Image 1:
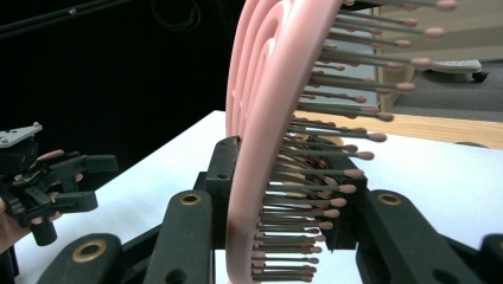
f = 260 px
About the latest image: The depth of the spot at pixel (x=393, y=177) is 33.0 centimetres.
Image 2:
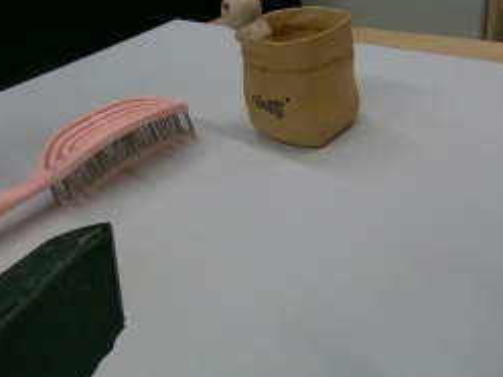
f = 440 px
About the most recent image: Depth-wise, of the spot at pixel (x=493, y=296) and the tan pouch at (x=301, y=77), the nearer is the spot at pixel (x=493, y=296).
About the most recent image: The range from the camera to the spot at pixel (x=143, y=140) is 34.1 centimetres.
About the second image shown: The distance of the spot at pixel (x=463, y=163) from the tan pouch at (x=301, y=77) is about 11.4 centimetres.
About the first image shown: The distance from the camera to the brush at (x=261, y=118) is 5.4 centimetres.
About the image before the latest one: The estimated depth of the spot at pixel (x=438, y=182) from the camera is 30.2 centimetres.
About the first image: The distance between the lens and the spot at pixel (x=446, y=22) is 112.4 centimetres.
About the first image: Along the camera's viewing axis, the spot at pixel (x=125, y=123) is 128.5 centimetres out.
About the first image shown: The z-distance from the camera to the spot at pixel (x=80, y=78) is 110.2 centimetres.
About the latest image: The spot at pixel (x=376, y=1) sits 157.5 centimetres from the camera.
